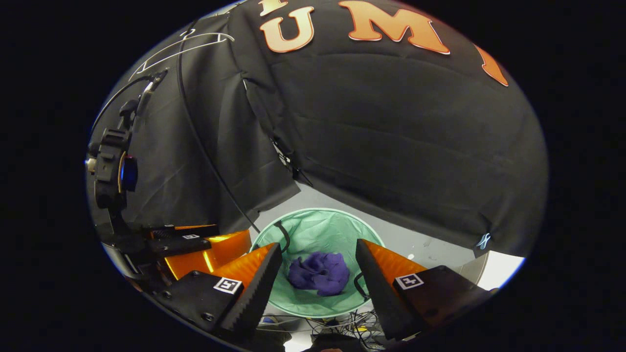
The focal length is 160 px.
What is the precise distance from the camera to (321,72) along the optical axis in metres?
0.520

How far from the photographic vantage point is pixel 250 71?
2.120 feet

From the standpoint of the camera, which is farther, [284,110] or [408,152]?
[284,110]

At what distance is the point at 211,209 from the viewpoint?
0.820m

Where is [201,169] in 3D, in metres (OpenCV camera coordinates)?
(-0.634, -0.064, 0.717)

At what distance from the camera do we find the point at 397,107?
0.479m

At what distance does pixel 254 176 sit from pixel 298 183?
274 millimetres

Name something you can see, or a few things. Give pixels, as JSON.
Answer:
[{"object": "thin white wire hanger", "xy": [183, 44]}, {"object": "purple garment", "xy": [318, 273]}]

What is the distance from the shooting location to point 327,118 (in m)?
0.662

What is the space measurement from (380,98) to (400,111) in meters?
0.097

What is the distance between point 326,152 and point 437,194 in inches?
23.96

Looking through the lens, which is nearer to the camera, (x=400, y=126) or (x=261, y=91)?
(x=400, y=126)

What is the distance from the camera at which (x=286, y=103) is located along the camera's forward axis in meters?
0.714

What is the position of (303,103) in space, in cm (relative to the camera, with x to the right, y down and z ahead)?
(-5.2, -41.2, 66.7)

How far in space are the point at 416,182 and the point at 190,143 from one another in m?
1.148

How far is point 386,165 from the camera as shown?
0.653m

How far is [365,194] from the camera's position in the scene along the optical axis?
0.821m
